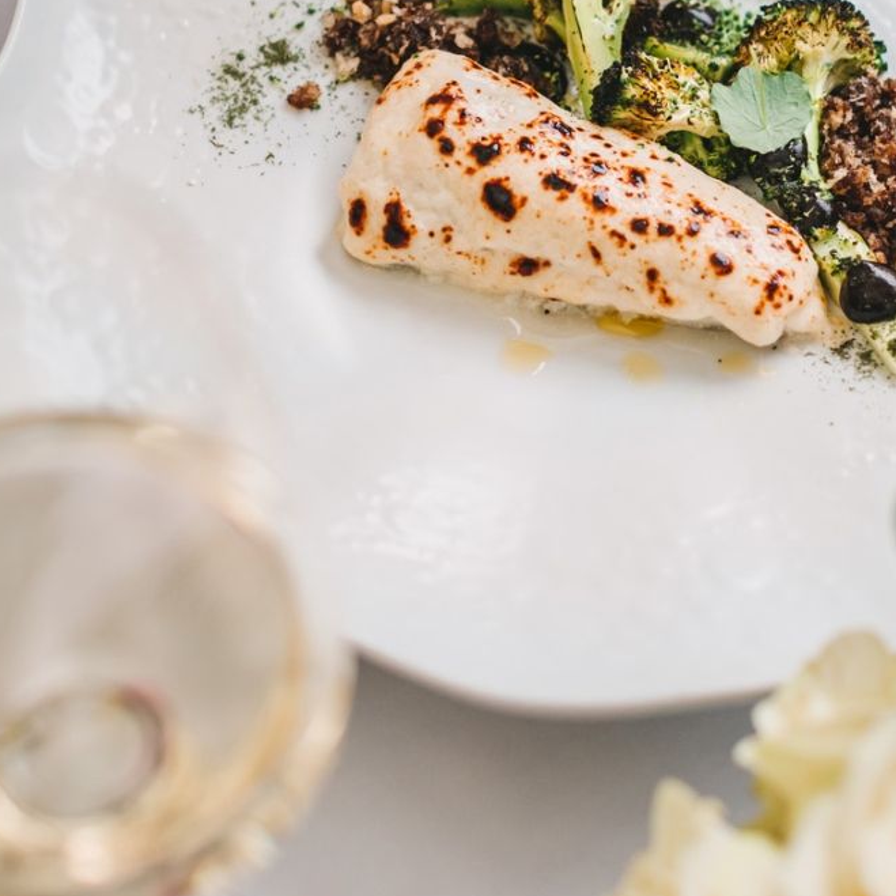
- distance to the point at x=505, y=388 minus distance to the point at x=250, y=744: 17 cm
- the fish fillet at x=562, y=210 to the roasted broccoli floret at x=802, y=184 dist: 6 cm
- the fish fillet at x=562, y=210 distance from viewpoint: 62 cm
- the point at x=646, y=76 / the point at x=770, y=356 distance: 9 cm
